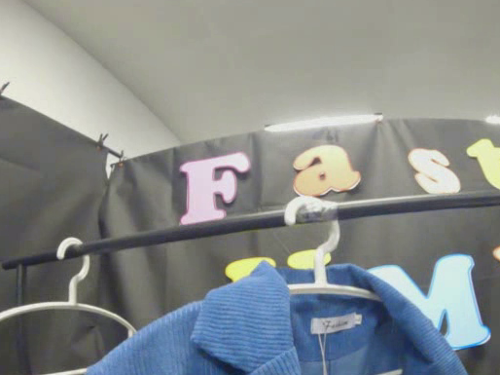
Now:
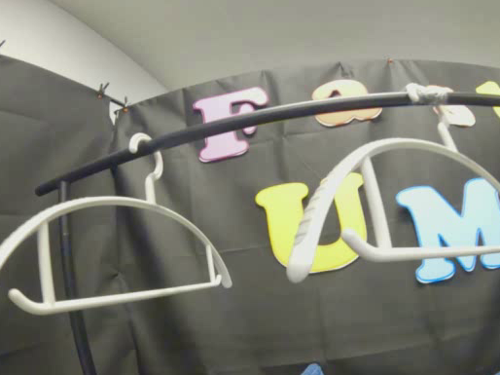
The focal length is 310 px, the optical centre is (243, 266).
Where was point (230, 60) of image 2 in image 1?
[235, 109]
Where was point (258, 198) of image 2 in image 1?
[228, 269]
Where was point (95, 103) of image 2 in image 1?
[94, 154]
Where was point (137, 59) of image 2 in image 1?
[144, 100]
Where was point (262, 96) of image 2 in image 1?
[244, 163]
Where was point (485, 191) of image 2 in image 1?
[458, 269]
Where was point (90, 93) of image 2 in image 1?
[90, 143]
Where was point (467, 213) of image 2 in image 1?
[434, 294]
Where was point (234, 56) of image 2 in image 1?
[240, 105]
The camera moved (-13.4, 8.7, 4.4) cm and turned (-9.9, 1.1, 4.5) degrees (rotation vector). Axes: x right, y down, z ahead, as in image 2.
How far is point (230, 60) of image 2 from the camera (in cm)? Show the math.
In image 1: (235, 109)
Lens distortion: too large to triangulate
Depth ≈ 227.9 cm
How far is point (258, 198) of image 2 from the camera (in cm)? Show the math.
In image 1: (228, 269)
Lens distortion: too large to triangulate
Depth ≈ 101.3 cm
